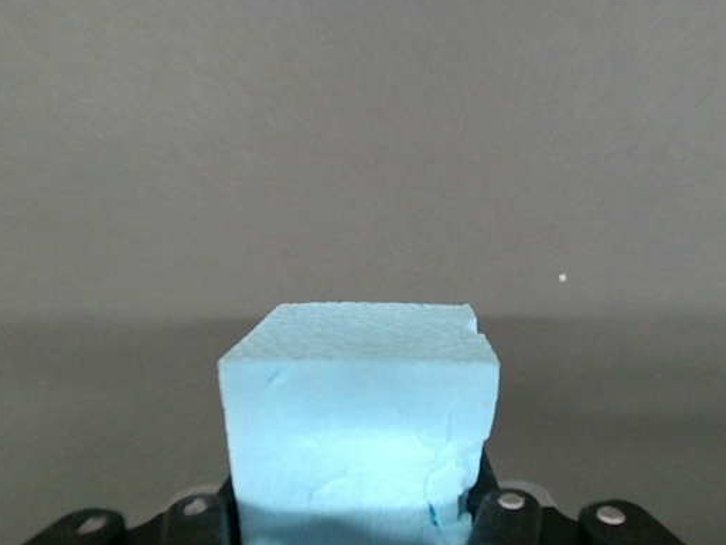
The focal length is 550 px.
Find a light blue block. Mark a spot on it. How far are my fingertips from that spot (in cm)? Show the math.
Where the fingertips would meet: at (370, 479), depth: about 16.4 cm
Light blue block: at (358, 404), depth: about 11.3 cm
Forward = object depth - fingertip depth = 11.3 - 16.4 = -5.1 cm
Right of the fingertips: about 0.1 cm
Down from the fingertips: about -3.5 cm
Straight-line distance = sqrt(forward^2 + right^2 + down^2) = sqrt((-5.1)^2 + 0.1^2 + (-3.5)^2) = 6.2 cm
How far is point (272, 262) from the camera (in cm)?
24.7
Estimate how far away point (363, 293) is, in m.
0.249
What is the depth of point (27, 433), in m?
0.258
